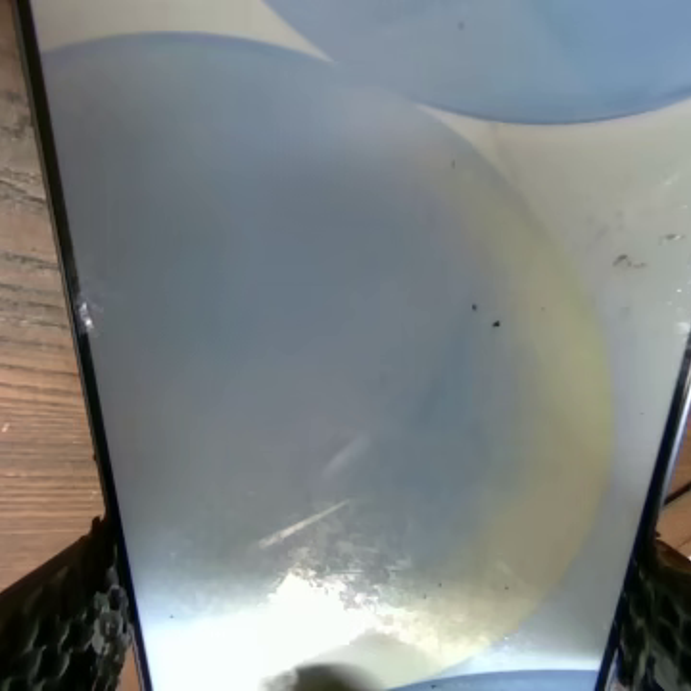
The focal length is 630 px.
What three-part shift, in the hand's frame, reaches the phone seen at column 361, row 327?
Left by 0.1 inches, up by 1.6 inches, back by 0.1 inches.
